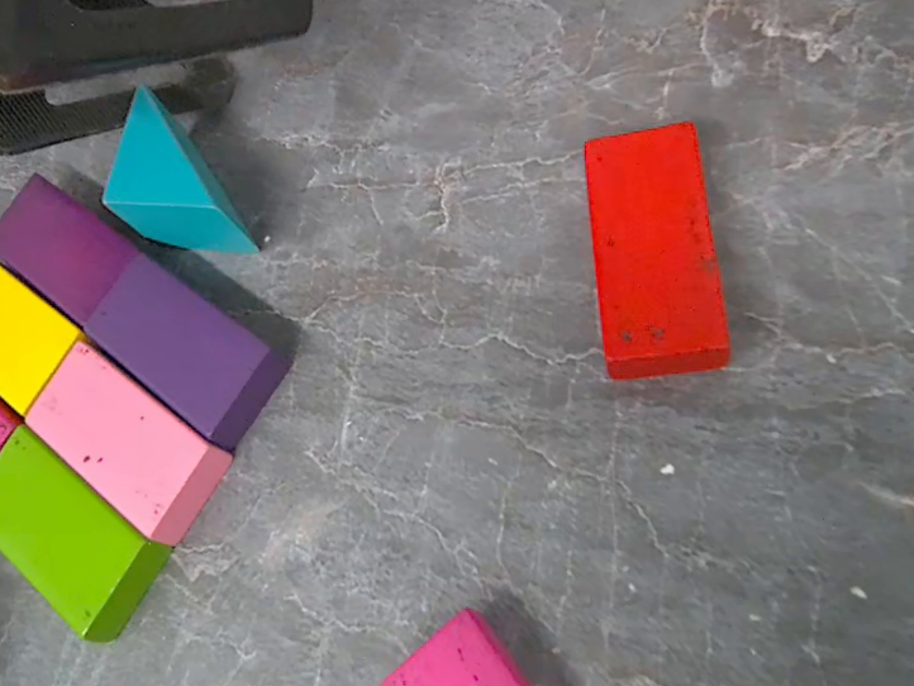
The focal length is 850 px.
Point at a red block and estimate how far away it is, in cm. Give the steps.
Pixel: (653, 244)
Opposite edges: (640, 133), (670, 373)
Span in the image = sqrt((670 - 640)^2 + (373 - 133)^2) = 242 px
True span ≈ 6.2 cm
Depth = focal length * true span / span in the image = 850 * 6.2 / 242 = 21.8 cm
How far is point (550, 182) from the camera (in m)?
0.248
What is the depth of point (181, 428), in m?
0.240
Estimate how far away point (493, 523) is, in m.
0.220
